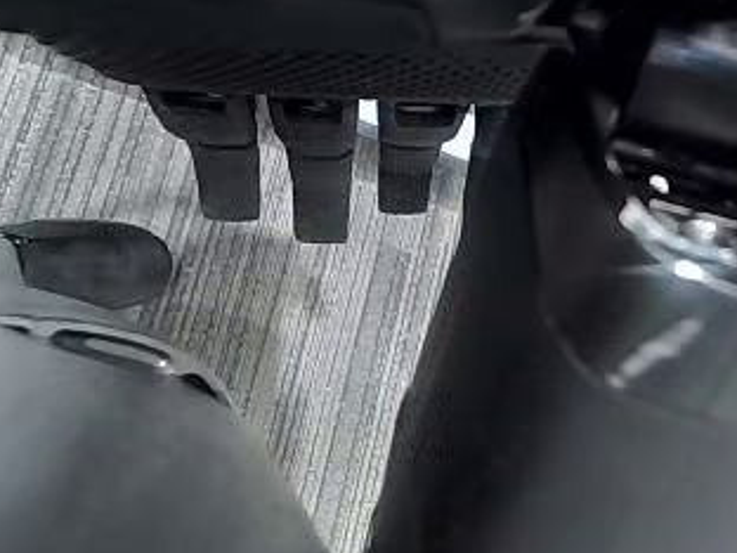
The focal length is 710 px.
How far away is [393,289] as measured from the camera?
0.617 m

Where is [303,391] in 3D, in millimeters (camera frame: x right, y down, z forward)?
(-51, 91, 588)

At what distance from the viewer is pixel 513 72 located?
0.072 m

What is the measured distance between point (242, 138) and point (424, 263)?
498 mm

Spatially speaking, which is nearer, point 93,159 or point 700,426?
point 700,426

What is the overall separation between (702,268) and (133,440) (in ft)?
0.313

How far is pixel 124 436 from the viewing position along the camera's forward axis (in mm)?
119

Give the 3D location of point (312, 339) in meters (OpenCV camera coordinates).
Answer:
(-0.044, 0.050, 0.592)

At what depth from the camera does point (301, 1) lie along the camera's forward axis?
0.060 meters

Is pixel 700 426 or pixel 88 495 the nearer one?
pixel 700 426

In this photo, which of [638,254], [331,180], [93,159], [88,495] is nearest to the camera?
[638,254]

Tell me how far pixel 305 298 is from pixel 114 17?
0.527 m

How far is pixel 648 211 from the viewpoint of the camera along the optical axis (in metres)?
0.057

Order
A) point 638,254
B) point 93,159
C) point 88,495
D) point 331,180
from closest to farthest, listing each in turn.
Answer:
point 638,254, point 88,495, point 331,180, point 93,159

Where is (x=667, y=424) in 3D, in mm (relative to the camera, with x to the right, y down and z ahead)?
(25, 12, 59)

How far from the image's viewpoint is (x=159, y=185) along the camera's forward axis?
1.821ft

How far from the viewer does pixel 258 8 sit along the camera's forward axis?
0.062 m

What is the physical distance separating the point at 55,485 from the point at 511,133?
8.3 centimetres

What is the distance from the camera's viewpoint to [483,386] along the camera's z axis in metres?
0.070

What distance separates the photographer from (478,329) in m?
0.070

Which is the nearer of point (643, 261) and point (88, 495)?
point (643, 261)

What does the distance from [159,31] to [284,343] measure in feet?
1.715
